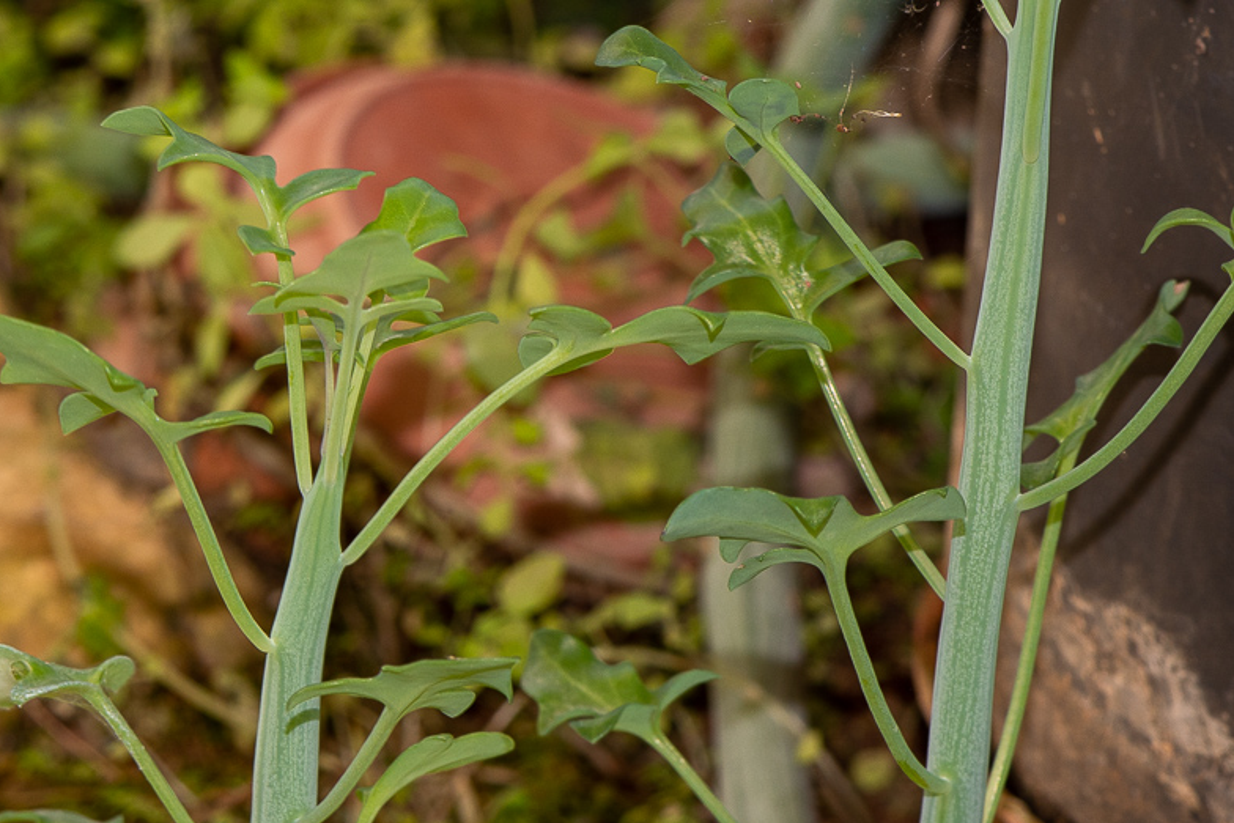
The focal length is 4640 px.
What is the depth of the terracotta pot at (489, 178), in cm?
154.2
